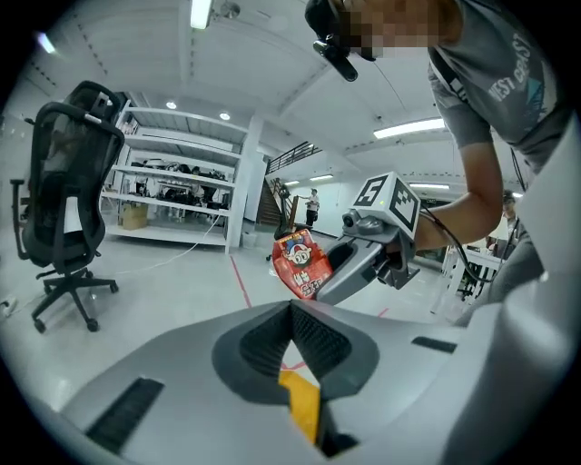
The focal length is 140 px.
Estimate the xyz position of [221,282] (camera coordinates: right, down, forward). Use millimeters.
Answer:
(-668, 492, 1209)

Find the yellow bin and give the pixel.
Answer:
[303, 405]

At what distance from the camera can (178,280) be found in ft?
3.288

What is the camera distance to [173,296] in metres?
0.793

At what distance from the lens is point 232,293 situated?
1.100 meters

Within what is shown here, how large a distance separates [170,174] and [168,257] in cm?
106.9

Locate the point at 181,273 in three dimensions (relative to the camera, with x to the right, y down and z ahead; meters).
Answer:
(-1.068, 0.407, 1.111)

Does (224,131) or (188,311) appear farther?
(224,131)

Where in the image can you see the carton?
(301,263)

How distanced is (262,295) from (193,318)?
635 mm

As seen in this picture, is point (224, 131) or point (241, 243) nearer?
point (224, 131)

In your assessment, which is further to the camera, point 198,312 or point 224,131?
point 224,131

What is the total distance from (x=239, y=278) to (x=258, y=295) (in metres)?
0.360

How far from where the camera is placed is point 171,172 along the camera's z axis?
1.380 m

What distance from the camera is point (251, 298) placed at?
1.118 m

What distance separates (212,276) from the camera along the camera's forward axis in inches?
49.96

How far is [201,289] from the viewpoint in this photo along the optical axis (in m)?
1.011

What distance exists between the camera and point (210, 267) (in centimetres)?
144.1

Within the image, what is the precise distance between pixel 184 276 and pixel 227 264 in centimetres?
59.3
